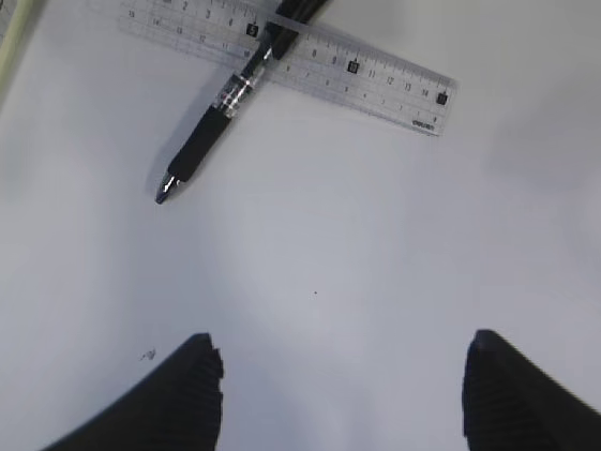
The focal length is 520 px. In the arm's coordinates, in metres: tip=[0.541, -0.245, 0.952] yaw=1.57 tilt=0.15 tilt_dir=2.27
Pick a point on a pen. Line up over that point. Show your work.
Pen: pixel (220, 108)
Spot straight below the gripper: (297, 187)
Offset right in the picture ~ -0.036 m
Offset up in the picture ~ 0.040 m
Picture right, in the arm's axes = (cos(yaw), sin(yaw)) = (cos(1.57), sin(1.57)) = (0.001, 1.000)
Picture up, in the arm's axes = (-sin(yaw), cos(yaw)) = (-1.000, 0.001)
Move = offset right * picture right + offset up * picture up = -0.036 * (0.001, 1.000) + 0.040 * (-1.000, 0.001) = (-0.040, -0.036) m
Target = tip + move = (0.541, -0.245) + (-0.040, -0.036) = (0.501, -0.281) m
Distance to move = sqrt((-0.040)**2 + (-0.036)**2) = 0.054 m
Lined up to begin with (within 0.02 m)? 0.054 >= 0.02, so no
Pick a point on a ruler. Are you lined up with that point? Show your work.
Ruler: pixel (320, 64)
Spot straight below the gripper: (297, 187)
Offset right in the picture ~ 0.013 m
Offset up in the picture ~ 0.060 m
Picture right, in the arm's axes = (cos(yaw), sin(yaw)) = (cos(1.57), sin(1.57)) = (0.001, 1.000)
Picture up, in the arm's axes = (-sin(yaw), cos(yaw)) = (-1.000, 0.001)
Move = offset right * picture right + offset up * picture up = 0.013 * (0.001, 1.000) + 0.060 * (-1.000, 0.001) = (-0.060, 0.013) m
Target = tip + move = (0.541, -0.245) + (-0.060, 0.013) = (0.481, -0.232) m
Distance to move = sqrt((-0.060)**2 + 0.013**2) = 0.061 m
Lined up (within 0.02 m)? 0.061 >= 0.02, so no
